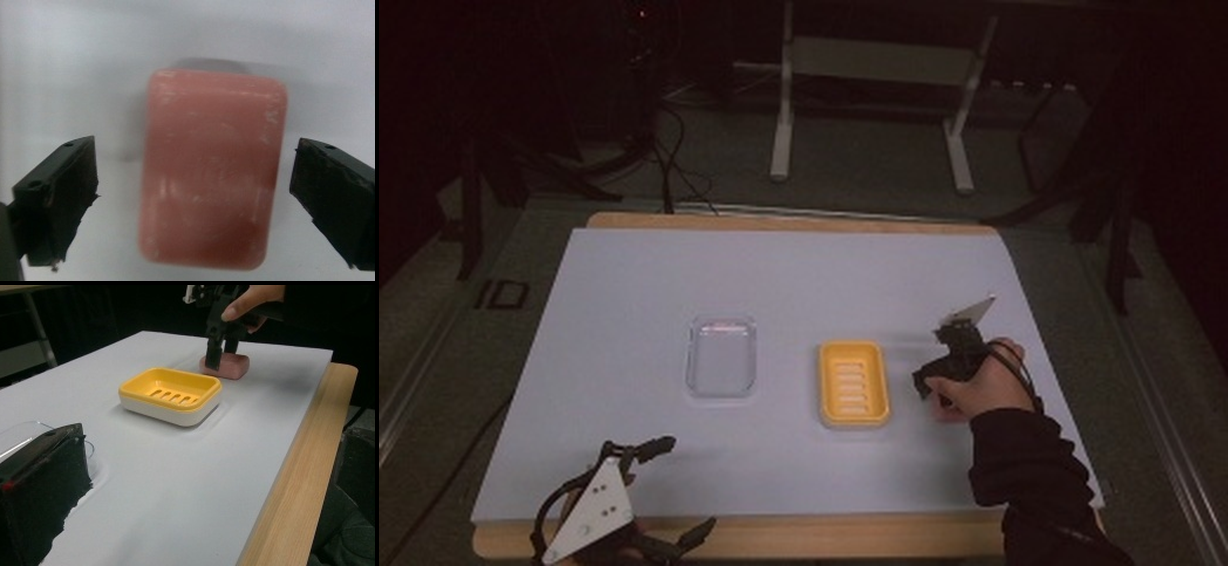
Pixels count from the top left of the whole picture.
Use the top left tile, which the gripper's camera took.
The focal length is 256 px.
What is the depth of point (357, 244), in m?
0.07
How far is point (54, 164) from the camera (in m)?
0.07
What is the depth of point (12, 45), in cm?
11.3
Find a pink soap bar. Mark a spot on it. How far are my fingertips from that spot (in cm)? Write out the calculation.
Where the fingertips would meet: pixel (188, 155), depth ≈ 11.2 cm
Pink soap bar: pixel (211, 170), depth ≈ 9.1 cm
Forward = object depth - fingertip depth = 9.1 - 11.2 = -2.1 cm
Right of the fingertips ≈ 0.7 cm
Down from the fingertips ≈ 0.4 cm
Distance = sqrt(forward^2 + right^2 + down^2) = sqrt((-2.1)^2 + 0.7^2 + 0.4^2) = 2.2 cm
